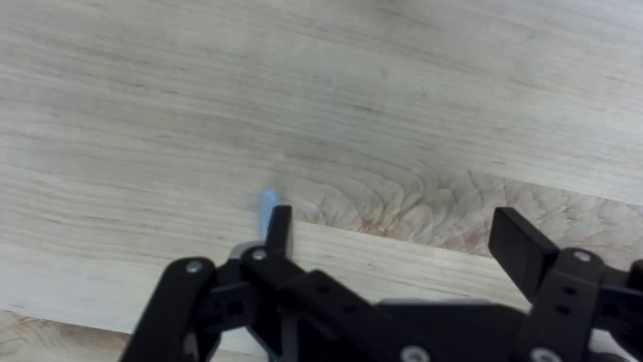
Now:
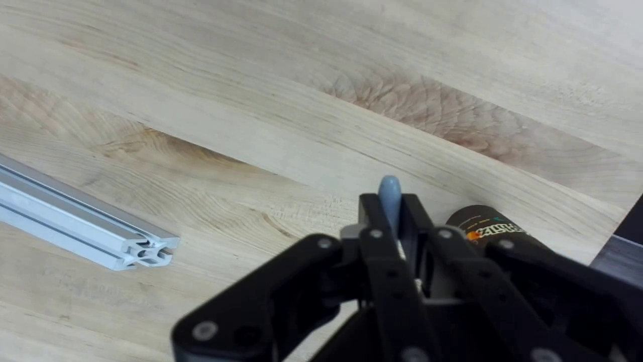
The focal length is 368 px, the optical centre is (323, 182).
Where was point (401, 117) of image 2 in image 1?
[443, 241]
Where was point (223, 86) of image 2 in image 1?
[132, 237]
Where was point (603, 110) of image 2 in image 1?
out of view
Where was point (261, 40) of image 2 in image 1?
[182, 156]
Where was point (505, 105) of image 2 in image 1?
[618, 196]
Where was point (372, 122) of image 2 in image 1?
[395, 255]
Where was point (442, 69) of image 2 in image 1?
[503, 156]
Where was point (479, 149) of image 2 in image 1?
hidden
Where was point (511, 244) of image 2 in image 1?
on the gripper
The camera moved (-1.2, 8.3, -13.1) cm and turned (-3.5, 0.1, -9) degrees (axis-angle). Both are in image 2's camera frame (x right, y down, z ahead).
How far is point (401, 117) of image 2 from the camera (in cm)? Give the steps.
In image 1: (443, 241)
Lens distortion: small
Corrected for the turn = (443, 241) rotated by (3.5, -0.1, 9) degrees = (432, 236)
Shift in y = 236 - 117 = 119 px
Pixels from centre = 236 - 182 = 54 px
Depth = (focal length × move down - pixels from centre × move ahead) / shift = (368 × 8.3 - 54 × (-13.1)) / 119 = (3054.4 - (-707.4)) / 119 = 3761.8 / 119 = 31.6 cm
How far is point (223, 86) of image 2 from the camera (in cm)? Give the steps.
In image 1: (132, 237)
Lens distortion: small
Corrected for the turn = (132, 237) rotated by (3.5, -0.1, 9) degrees = (128, 184)
Shift in y = 184 - 86 = 98 px
Pixels from centre = 184 - 182 = 2 px
Depth = (focal length × move down - pixels from centre × move ahead) / shift = (368 × 8.3 - 2 × (-13.1)) / 98 = (3054.4 - (-26.2)) / 98 = 3080.6 / 98 = 31.4 cm
